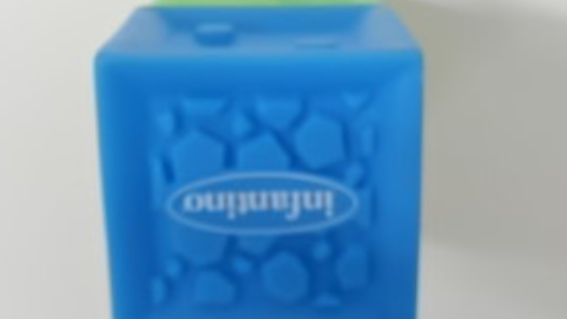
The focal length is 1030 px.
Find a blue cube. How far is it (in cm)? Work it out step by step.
Position in the image: (261, 129)
Opposite edges: (104, 174), (419, 174)
Span in pixels = 419 - 104 = 315 px
True span ≈ 5.2 cm
Distance from the camera = focal length * true span / span in pixels = 1030 * 5.2 / 315 = 17.0 cm
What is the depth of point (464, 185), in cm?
27.9
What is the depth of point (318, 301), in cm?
17.7
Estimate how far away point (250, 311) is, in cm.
17.8
